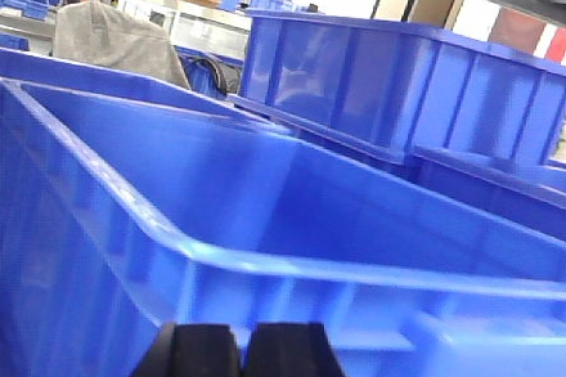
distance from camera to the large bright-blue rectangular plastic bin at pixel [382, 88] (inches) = 32.8
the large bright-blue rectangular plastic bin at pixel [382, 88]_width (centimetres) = 16.9
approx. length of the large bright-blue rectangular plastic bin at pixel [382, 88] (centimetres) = 51.3
